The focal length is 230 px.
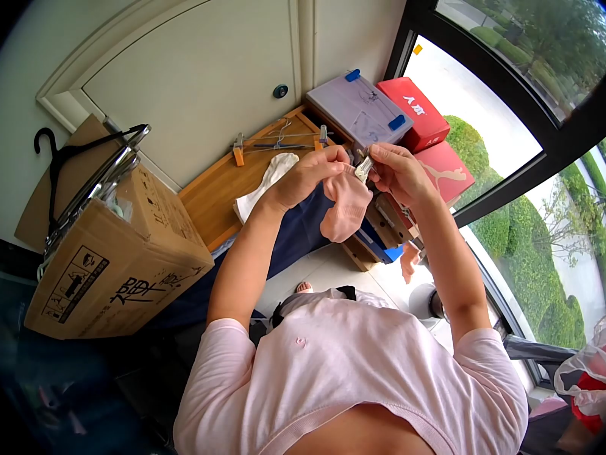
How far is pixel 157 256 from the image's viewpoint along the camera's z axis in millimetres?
345

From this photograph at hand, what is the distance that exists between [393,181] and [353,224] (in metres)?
0.091

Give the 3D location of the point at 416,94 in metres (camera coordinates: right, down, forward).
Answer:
(0.416, -0.492, 0.689)

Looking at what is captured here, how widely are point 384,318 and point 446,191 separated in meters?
0.572

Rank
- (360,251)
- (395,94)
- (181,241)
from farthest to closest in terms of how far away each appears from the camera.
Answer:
(360,251) > (395,94) > (181,241)

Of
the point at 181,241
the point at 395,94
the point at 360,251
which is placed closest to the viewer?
the point at 181,241

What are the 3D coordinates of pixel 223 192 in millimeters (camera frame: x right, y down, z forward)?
(-221, -94, 618)

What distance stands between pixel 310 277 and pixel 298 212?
676 mm

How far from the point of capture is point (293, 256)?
3.595 ft

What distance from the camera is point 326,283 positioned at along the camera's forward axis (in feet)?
4.196

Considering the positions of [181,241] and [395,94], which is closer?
[181,241]

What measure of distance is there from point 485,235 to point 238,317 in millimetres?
4973

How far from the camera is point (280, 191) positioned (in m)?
0.307

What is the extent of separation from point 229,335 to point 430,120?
841 mm

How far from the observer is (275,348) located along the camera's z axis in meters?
0.249

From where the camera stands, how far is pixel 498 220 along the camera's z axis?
138.94 inches

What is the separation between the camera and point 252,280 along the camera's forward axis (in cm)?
32.5

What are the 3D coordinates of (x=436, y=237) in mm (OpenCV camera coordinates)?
(197, 16, 304)

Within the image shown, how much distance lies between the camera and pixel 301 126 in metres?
0.674

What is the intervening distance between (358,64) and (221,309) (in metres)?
0.851

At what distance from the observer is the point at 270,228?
329 mm

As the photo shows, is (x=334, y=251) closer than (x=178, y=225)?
No

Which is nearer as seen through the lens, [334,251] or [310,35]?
[310,35]
